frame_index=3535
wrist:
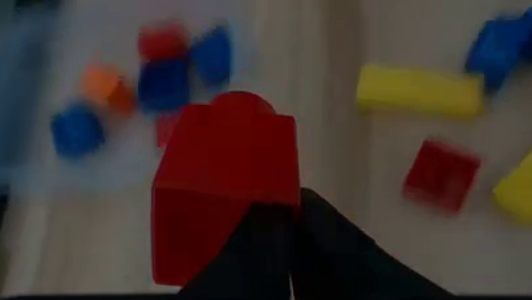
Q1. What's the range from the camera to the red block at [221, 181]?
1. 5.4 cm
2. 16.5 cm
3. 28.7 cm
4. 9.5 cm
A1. 4

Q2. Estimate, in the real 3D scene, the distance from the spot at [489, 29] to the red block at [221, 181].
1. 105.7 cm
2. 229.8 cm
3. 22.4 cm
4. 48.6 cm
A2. 3

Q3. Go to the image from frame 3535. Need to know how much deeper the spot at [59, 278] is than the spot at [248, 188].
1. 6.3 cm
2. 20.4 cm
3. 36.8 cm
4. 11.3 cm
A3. 2

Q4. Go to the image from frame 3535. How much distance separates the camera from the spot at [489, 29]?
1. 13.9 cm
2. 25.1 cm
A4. 2

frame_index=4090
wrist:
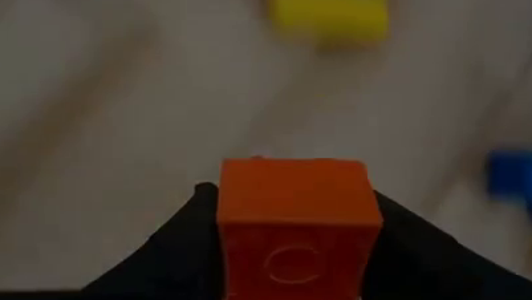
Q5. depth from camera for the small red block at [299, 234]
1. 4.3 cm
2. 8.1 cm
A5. 2

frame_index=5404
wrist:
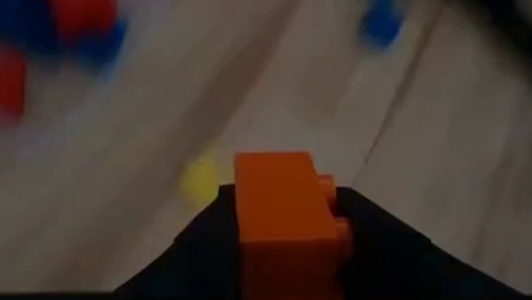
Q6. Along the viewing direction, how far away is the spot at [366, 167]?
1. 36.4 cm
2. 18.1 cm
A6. 1

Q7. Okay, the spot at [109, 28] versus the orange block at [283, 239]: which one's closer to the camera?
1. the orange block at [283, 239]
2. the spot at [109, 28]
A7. 1

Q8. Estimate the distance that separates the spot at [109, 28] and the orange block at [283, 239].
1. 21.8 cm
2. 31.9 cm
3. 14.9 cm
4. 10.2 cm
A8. 1

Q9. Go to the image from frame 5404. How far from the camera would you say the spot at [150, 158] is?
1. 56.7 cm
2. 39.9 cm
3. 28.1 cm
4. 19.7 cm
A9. 3

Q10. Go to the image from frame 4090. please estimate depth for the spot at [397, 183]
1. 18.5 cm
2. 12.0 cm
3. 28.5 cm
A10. 3

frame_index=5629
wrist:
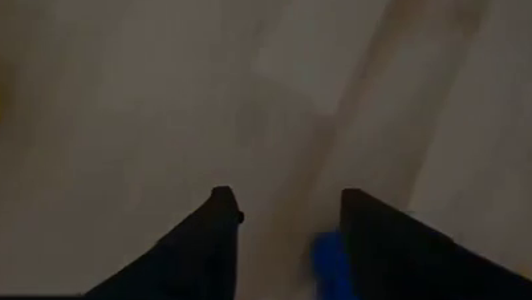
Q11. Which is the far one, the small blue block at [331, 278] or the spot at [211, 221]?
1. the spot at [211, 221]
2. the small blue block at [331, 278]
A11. 2

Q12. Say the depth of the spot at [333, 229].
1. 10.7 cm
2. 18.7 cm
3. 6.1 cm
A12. 2

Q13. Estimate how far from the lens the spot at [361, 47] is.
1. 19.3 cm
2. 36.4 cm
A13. 1

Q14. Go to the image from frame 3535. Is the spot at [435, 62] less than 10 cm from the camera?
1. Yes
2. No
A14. 2

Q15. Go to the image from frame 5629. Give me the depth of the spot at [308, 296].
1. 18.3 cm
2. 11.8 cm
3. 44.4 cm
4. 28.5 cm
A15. 1

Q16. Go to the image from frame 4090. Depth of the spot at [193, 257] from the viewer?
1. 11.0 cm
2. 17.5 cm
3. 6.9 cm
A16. 3

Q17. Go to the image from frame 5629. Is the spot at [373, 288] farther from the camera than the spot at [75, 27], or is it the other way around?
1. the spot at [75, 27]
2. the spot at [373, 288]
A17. 1

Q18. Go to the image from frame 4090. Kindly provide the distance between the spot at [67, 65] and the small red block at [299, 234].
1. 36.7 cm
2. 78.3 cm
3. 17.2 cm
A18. 3

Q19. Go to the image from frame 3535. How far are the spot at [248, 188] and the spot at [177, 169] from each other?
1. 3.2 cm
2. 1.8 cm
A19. 2

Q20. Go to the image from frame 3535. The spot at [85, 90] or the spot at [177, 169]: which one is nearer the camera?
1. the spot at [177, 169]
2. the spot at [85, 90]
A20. 1

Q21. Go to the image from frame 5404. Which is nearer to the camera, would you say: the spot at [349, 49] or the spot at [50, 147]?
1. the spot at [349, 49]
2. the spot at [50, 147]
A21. 2

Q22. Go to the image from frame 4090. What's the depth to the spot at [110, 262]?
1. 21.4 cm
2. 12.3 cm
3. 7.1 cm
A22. 1

